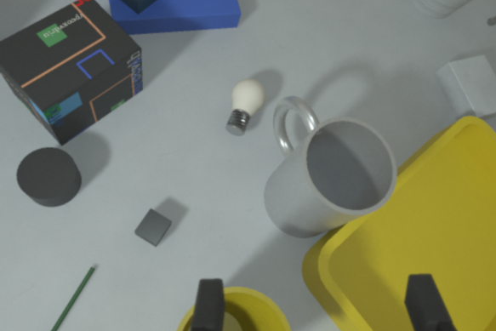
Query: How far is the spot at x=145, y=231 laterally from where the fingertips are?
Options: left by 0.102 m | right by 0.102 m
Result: left by 0.102 m
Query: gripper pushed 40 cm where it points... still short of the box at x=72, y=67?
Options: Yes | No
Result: No
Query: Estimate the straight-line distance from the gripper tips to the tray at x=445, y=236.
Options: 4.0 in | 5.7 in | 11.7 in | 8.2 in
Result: 11.7 in
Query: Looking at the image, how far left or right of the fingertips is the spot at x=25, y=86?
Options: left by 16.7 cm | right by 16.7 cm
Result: left by 16.7 cm
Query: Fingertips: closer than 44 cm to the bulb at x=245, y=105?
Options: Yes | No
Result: Yes
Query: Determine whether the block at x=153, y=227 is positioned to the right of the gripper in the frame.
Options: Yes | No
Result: No
